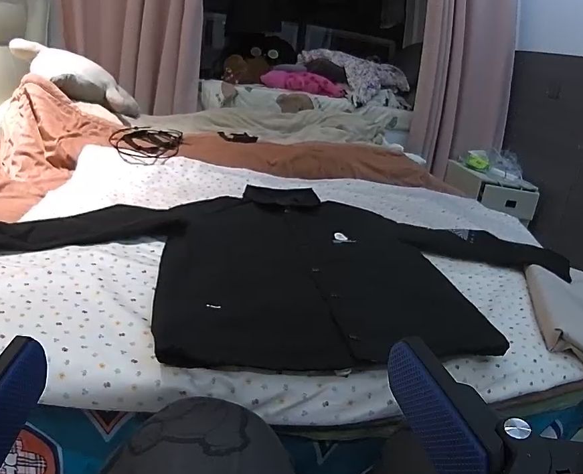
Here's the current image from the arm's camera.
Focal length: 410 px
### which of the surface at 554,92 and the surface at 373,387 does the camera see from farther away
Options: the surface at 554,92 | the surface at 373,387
the surface at 554,92

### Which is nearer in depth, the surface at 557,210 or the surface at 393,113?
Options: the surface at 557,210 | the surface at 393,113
the surface at 557,210

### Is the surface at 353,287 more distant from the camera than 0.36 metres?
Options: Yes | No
Yes

